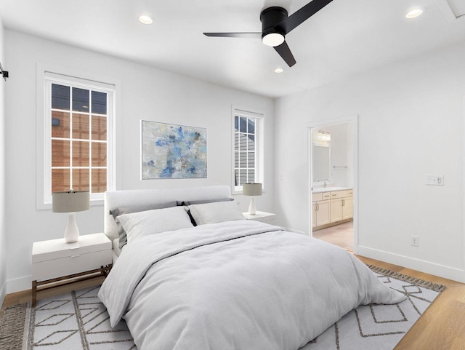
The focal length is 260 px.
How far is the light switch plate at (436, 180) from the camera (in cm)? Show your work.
Edge pixels: (425, 180), (444, 180)
Real size ≈ 22.3 cm
Size in the image = 444 - 425 = 19 px
Depth = focal length * real size / size in the image = 260 * 22.3 / 19 = 305.2 cm
